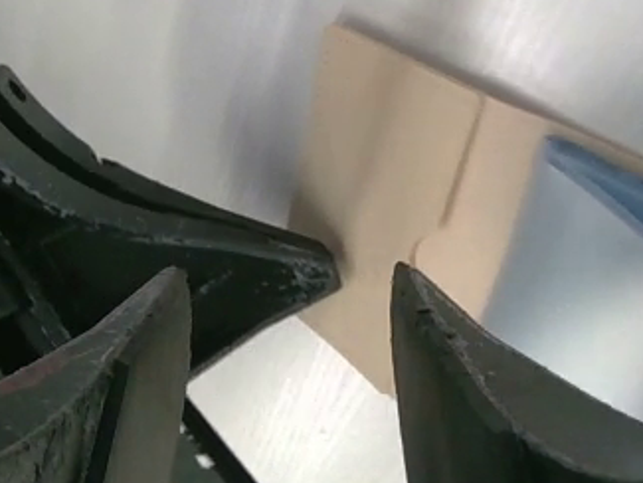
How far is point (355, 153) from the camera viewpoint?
0.24m

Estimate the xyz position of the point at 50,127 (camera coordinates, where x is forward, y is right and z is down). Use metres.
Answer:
(0.229, -0.081, -0.034)

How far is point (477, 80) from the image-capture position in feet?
0.68

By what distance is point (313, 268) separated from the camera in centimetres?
24.3

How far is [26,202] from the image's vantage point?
0.20 meters

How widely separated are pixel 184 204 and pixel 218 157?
0.174 ft

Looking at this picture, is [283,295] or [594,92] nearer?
[594,92]

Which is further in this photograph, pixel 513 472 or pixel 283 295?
pixel 283 295

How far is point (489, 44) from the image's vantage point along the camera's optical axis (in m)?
0.20

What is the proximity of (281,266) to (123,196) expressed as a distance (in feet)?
0.17

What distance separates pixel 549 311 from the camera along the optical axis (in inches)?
8.19

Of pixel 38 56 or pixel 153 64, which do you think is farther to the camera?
pixel 38 56

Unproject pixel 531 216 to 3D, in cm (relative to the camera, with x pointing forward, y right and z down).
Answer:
(20.5, 5.5, -0.7)

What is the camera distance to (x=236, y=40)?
267 millimetres

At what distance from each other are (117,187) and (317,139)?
2.57 inches

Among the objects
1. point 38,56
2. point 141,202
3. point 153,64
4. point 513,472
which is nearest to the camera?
point 513,472

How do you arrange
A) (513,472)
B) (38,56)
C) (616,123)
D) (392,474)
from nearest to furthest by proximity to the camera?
(513,472)
(616,123)
(392,474)
(38,56)

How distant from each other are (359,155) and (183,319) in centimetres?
11.7

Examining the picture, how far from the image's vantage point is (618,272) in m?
0.19

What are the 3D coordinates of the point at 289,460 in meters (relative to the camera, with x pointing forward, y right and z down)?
(0.302, -0.012, 0.083)

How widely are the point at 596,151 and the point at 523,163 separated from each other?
0.02 metres

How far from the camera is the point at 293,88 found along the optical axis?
0.25 metres

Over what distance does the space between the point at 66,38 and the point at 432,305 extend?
0.28m
